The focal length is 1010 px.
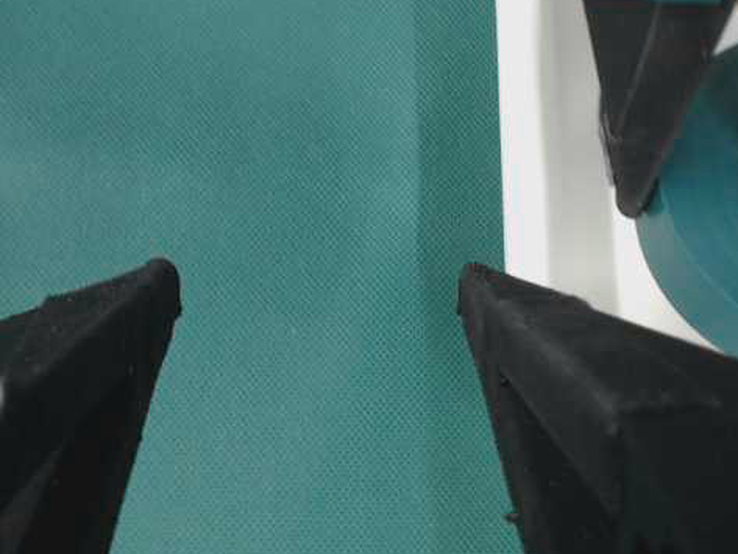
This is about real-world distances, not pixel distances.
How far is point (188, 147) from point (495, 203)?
8.3 centimetres

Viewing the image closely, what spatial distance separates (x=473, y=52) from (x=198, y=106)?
0.254ft

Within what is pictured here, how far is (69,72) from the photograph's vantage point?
0.867 feet

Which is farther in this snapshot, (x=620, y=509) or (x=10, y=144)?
(x=10, y=144)

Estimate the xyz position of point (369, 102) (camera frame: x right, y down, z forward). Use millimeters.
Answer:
(0, -47, 274)

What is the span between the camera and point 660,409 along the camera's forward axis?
93mm

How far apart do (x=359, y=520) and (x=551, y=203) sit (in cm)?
9.1

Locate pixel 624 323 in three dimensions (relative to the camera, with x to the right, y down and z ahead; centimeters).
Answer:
(3.0, 0.5, 12.0)

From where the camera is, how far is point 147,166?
263mm

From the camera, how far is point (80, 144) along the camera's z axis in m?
0.26

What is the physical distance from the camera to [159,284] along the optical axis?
0.466ft

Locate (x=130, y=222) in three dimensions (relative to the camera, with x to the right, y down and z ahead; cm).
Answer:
(-6.1, -1.4, 25.9)

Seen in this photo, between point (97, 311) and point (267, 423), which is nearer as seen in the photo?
point (97, 311)

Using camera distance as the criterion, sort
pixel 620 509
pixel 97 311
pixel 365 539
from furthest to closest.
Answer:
pixel 365 539
pixel 97 311
pixel 620 509

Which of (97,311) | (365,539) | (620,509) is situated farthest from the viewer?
(365,539)

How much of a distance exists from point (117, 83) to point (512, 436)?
174mm

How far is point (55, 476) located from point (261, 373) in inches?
5.37

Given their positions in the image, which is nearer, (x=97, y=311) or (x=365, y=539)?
(x=97, y=311)

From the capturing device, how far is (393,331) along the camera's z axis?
10.37 inches

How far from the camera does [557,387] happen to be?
112 millimetres

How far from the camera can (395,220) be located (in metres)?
0.27

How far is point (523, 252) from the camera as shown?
23.0cm

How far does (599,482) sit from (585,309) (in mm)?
29
